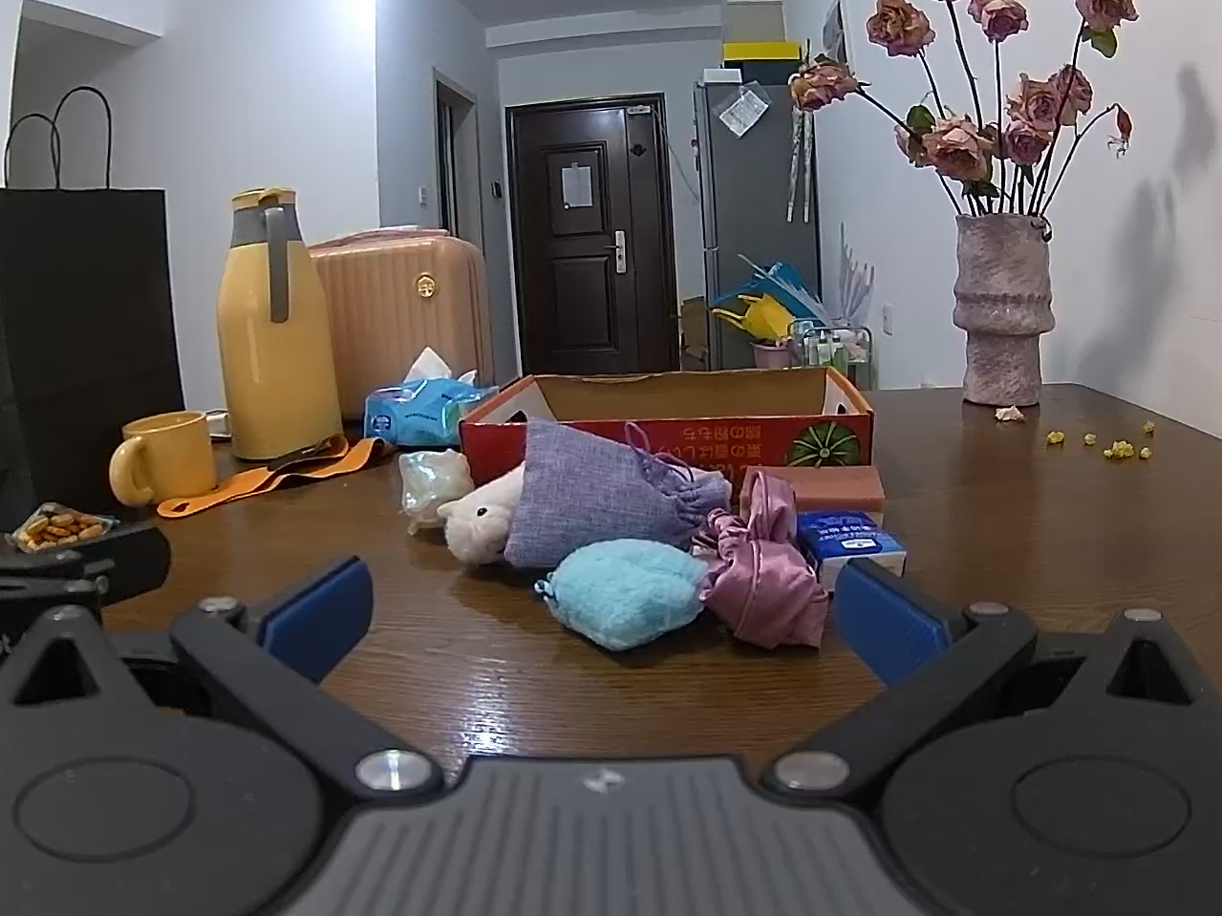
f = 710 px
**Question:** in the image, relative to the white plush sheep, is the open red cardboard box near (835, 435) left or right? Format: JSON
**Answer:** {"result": "right"}

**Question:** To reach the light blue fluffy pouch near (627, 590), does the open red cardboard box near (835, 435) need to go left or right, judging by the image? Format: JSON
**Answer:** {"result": "left"}

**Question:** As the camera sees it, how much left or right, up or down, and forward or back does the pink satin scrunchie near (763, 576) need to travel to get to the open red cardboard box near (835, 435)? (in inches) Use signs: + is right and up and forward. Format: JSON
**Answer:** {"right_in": 3.9, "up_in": 2.2, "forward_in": 7.8}

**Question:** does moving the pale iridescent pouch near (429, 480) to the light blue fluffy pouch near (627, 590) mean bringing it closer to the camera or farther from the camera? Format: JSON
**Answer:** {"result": "closer"}

